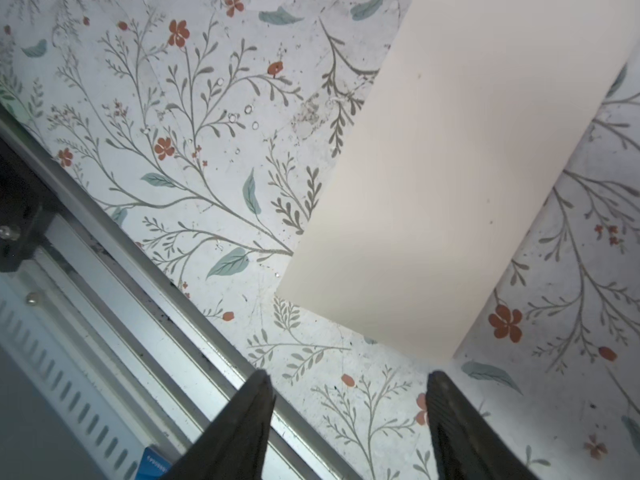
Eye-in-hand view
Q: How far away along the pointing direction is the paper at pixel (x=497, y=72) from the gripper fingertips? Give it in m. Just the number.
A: 0.08
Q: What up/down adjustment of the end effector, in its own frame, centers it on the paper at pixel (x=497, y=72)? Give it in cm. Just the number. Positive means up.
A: +9
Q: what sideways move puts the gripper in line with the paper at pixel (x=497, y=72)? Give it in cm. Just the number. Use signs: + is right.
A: +7
